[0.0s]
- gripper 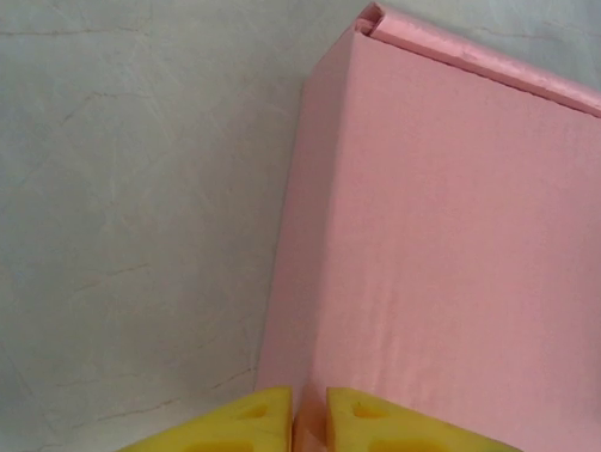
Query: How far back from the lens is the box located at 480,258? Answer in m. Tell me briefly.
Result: Somewhere near 0.112 m.
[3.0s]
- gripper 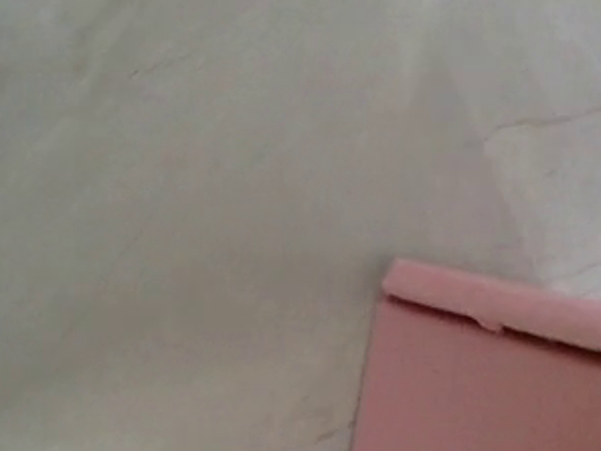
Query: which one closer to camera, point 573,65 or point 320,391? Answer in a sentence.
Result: Point 320,391 is the nearer one.
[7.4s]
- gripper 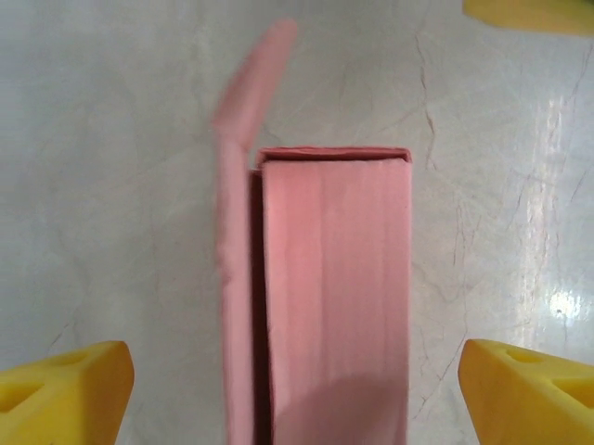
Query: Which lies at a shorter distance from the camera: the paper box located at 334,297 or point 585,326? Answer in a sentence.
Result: The paper box located at 334,297 is closer to the camera.
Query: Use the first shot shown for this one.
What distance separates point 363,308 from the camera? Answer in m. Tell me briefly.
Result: 0.099 m.
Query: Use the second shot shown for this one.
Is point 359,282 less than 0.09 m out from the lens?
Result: Nope
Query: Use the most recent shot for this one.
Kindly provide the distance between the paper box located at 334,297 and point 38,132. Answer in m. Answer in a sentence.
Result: It's about 0.221 m.
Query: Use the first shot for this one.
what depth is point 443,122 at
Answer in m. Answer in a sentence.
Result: I'd say 0.110 m.
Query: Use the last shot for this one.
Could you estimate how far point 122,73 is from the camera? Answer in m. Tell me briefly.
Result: Roughly 0.210 m from the viewpoint.
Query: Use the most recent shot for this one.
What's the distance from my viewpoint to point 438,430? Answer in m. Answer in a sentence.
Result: The camera is 0.199 m from point 438,430.
